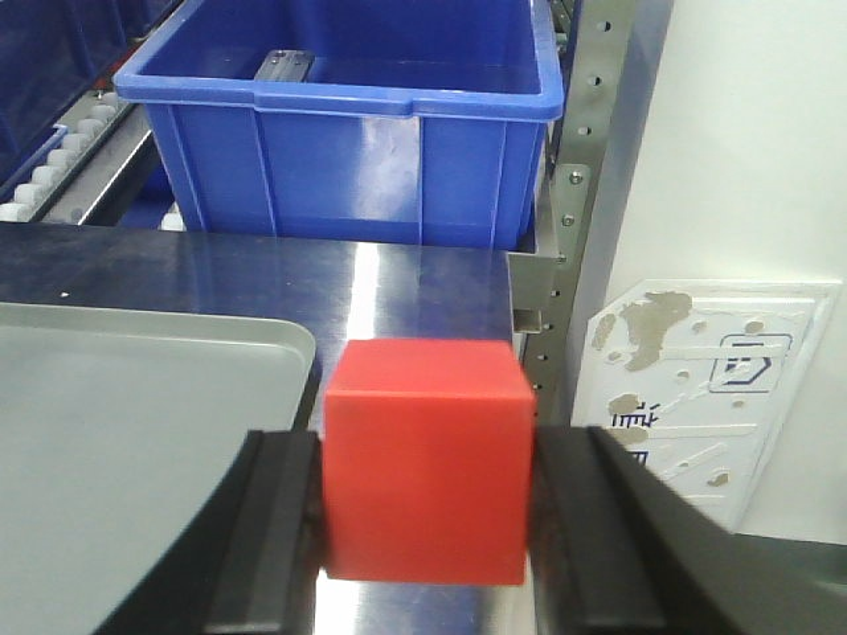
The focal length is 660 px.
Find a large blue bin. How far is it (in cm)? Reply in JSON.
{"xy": [406, 138], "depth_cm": 52.0}
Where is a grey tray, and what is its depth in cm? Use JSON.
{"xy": [130, 406], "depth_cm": 39.7}
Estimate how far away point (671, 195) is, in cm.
76.5
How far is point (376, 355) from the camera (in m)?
0.122
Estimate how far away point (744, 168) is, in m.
0.743
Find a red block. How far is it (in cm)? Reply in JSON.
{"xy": [428, 417], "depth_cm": 10.2}
